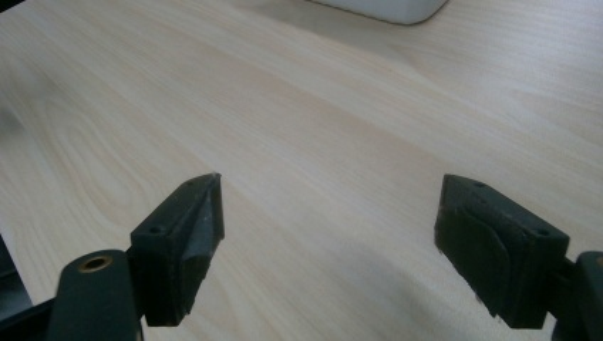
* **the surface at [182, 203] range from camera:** 7.7 cm
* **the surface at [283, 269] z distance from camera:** 14.5 cm
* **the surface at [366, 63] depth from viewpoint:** 21.5 cm
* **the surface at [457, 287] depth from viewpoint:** 12.9 cm
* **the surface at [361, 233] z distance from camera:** 14.9 cm
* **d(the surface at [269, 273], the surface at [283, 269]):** 0.7 cm
